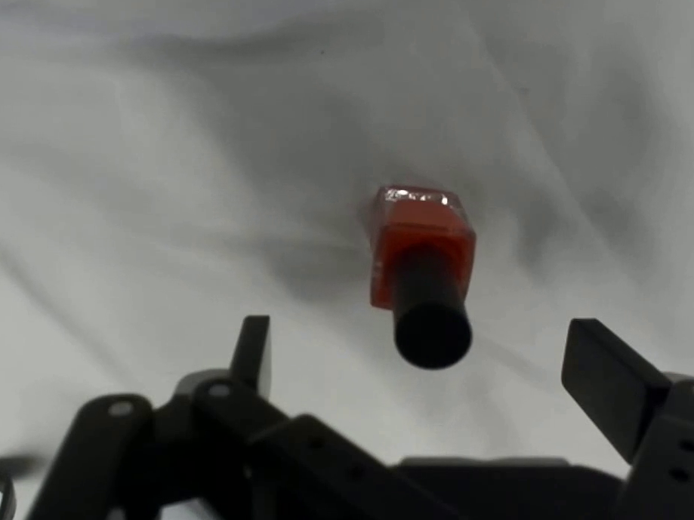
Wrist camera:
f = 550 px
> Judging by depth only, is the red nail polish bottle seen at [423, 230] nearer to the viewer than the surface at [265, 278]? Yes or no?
Yes
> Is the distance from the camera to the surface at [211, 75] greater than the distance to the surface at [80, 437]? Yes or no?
Yes
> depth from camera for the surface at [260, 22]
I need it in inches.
6.8 inches
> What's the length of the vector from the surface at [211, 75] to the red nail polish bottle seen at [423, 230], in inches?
3.5 inches
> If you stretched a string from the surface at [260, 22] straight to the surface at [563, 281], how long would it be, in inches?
5.3 inches
